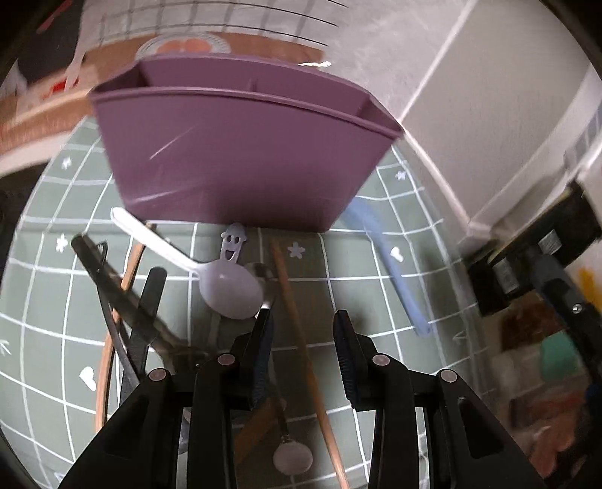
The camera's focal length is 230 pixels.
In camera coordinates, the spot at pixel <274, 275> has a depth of 156 mm.
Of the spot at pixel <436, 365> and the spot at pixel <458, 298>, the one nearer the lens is the spot at pixel <436, 365>.
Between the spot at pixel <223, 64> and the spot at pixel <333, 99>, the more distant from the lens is the spot at pixel <333, 99>.
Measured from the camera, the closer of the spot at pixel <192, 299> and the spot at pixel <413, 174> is the spot at pixel <192, 299>.
